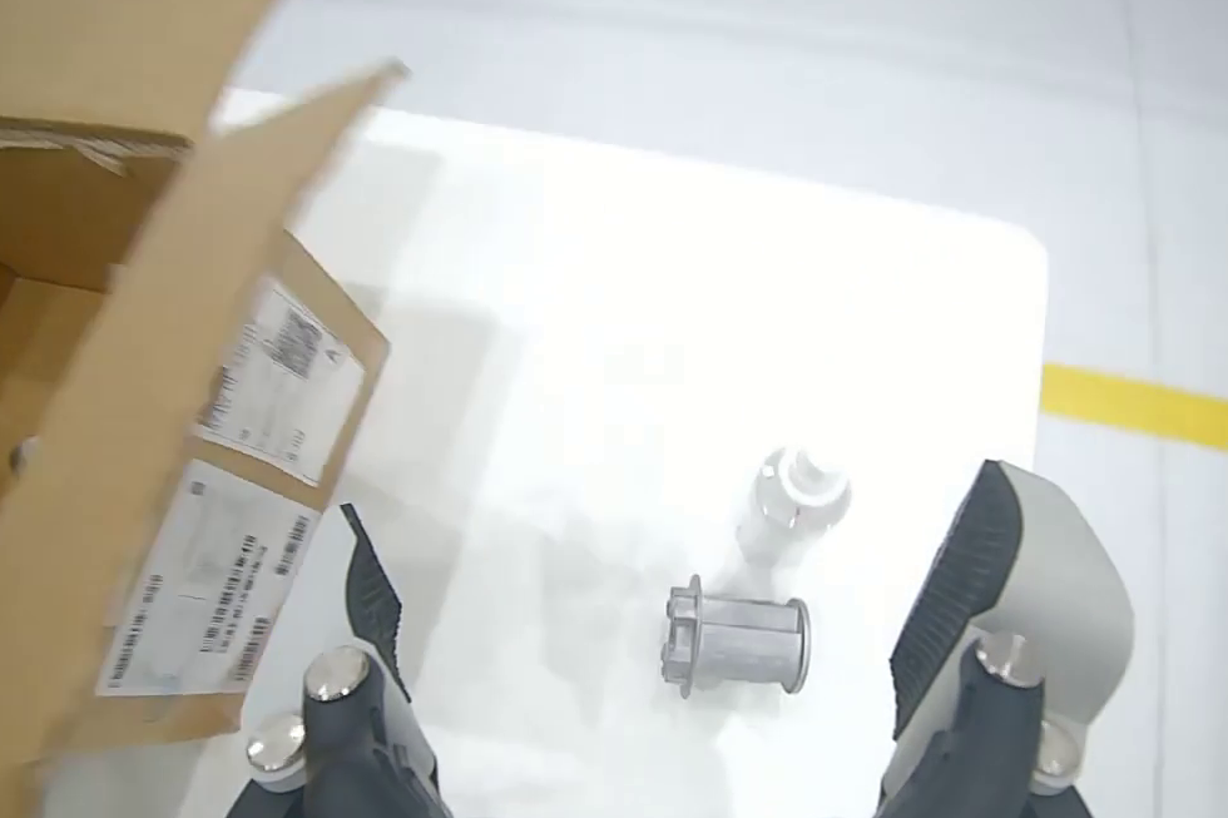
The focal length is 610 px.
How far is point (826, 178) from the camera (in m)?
1.171
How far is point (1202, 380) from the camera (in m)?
1.033
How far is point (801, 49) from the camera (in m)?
1.288
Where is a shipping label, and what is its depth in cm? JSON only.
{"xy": [236, 536], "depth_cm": 29.1}
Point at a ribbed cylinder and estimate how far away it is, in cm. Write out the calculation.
Pixel: (733, 643)
Edge pixels: (666, 636), (810, 636)
Span in the image = 810 - 666 = 144 px
True span ~ 6.7 cm
Distance = focal length * true span / span in the image = 610 * 6.7 / 144 = 28.4 cm
